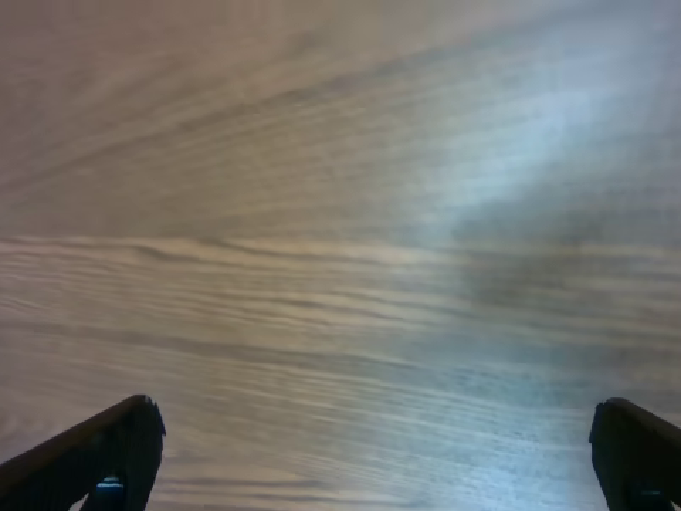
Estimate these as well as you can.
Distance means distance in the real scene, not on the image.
Query: how far away is point (183, 297) from point (493, 473)
A rough figure will do. Don't use digits.
Result: Two hundred thirty-six millimetres.
Query: Distance from point (46, 412) to point (190, 138)? A rough figure will do. Don't use digits.
Result: Two hundred ninety millimetres.
Query: Which one is closer up, point (190, 138) or point (624, 314)?
Result: Point (624, 314).
Query: What depth does the camera see point (109, 449) at? A rough figure will do. Don't use digits.
Result: Eighty millimetres.
